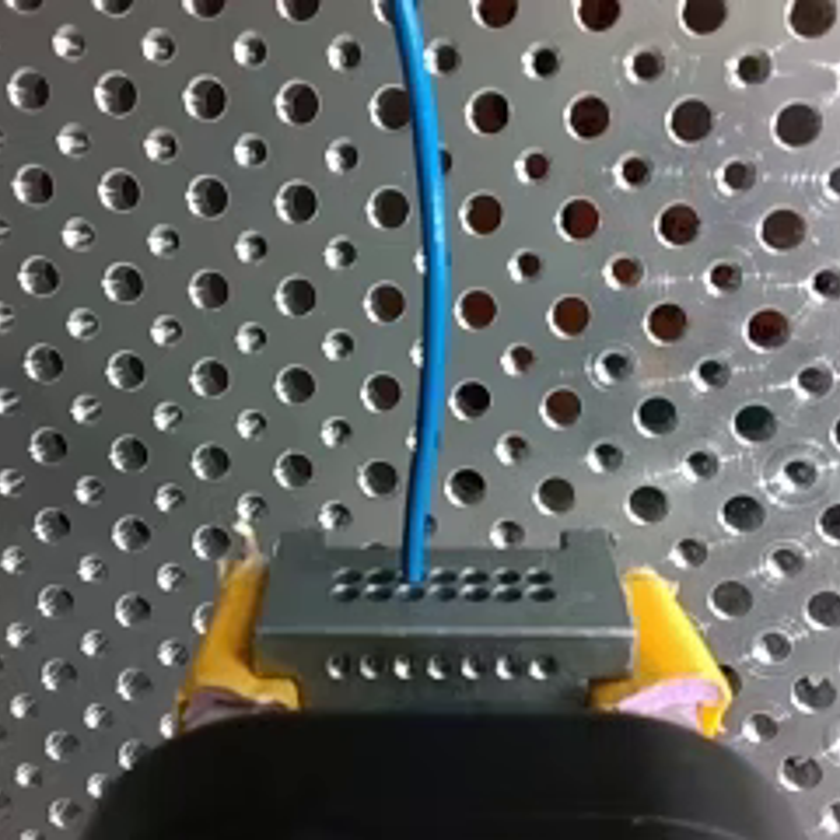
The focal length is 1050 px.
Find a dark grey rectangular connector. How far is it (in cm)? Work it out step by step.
Pixel: (491, 638)
Edges: (260, 621), (628, 621)
Size in pixels = 628 − 260 = 368 px
Actual size ≈ 4.2 cm
Distance from the camera = focal length × actual size / size in pixels = 1050 × 4.2 / 368 = 12.0 cm
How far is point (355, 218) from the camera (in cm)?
22.5
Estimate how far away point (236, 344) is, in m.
0.237
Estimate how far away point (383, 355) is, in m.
0.232
